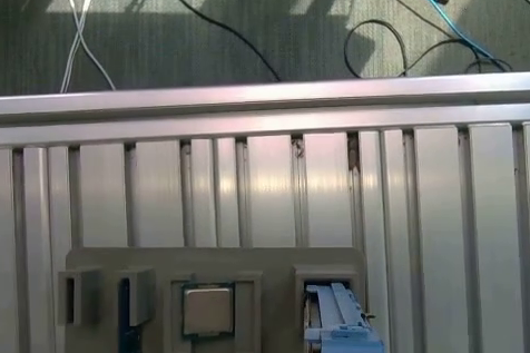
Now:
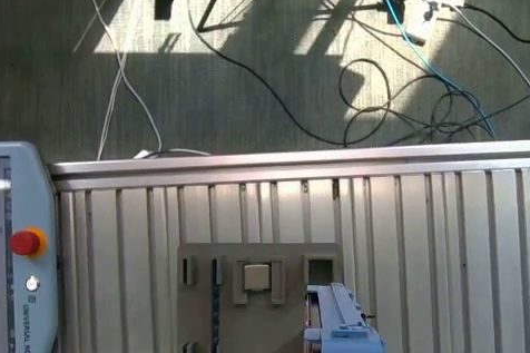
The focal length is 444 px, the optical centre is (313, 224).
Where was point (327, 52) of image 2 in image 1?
[330, 12]
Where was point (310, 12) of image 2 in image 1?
out of view
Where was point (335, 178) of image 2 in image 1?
[352, 131]
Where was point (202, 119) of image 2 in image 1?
hidden
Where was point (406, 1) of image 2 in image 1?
out of view
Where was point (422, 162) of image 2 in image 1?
[503, 103]
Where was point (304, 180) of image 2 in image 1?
[296, 135]
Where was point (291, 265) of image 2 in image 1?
[271, 288]
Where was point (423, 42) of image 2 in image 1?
[446, 0]
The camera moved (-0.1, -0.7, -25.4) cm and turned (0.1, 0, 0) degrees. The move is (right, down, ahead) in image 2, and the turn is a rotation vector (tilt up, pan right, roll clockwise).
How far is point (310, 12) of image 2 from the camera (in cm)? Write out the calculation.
In image 1: out of view, so can't triangulate
Depth ≈ 142.4 cm
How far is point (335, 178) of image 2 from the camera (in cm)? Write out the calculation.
In image 1: (352, 131)
Lens distortion: small
Corrected for the turn = (352, 131) rotated by (-0.1, 0, 0) degrees = (352, 132)
Parallax in y = 132 − 178 = -46 px
Pixels from centre = 132 − 224 = -92 px
Depth = (focal length × move down − pixels from centre × move ahead) / parallax = (444 × (-0.7) − (-92) × (-25.4)) / (-46) = (-310.8 − 2336.8) / (-46) = -2647.6 / (-46) = 57.6 cm
